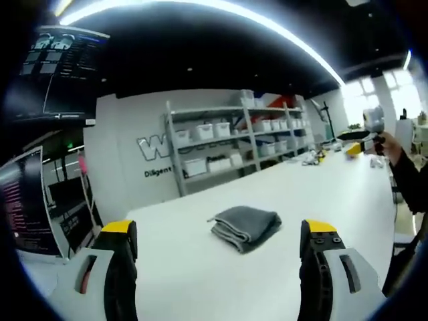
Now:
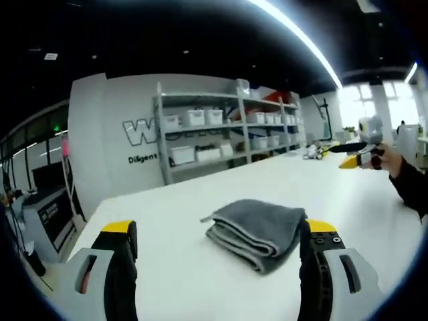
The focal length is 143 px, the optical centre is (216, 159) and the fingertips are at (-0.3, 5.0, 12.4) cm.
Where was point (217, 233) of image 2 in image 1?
[218, 229]
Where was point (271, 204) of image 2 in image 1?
[254, 209]
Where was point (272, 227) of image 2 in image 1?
[251, 223]
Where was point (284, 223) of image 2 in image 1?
[259, 221]
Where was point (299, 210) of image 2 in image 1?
[272, 213]
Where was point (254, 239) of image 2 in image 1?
[238, 231]
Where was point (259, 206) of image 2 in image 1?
[246, 211]
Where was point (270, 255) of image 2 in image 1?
[246, 241]
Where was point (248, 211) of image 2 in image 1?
[238, 214]
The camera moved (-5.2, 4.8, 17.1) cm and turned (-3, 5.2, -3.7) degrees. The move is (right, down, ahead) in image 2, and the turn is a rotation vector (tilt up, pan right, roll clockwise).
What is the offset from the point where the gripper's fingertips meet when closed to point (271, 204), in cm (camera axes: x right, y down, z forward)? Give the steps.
Match in image 1: (254, 209)
Lens distortion: small
Without the rotation = (254, 209) rotated by (3, -5.2, 3.7) degrees = (237, 202)
Shift in x = 237 − 271 = -34 px
Pixels from centre = 237 − 216 = 21 px
Depth = (focal length × move right − pixels from centre × move ahead) / shift = (143 × (-5.2) − 21 × 17.1) / (-34) = (-743.6 − 359.1) / (-34) = -1102.7 / (-34) = 32.4 cm
Right of the camera ≈ 13.6 cm
Down from the camera ≈ 11.3 cm
From the fingertips = (right, down, depth) − fingertips = (13.6, 11.3, 32.4) − (-0.3, 5.0, 12.4) = (13.9, 6.3, 20.0) cm
Would the fingertips close on that exact spot? no
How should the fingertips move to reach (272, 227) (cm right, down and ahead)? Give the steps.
Match in image 1: (251, 223)
Lens distortion: too large to triangulate
Depth ≈ 24.1 cm
Right of the camera ≈ 11.0 cm
Down from the camera ≈ 13.2 cm
From the fingertips = (right, down, depth) − fingertips = (11.0, 13.2, 24.1) − (-0.3, 5.0, 12.4) = (11.3, 8.2, 11.7) cm
Would the fingertips close on that exact spot? no
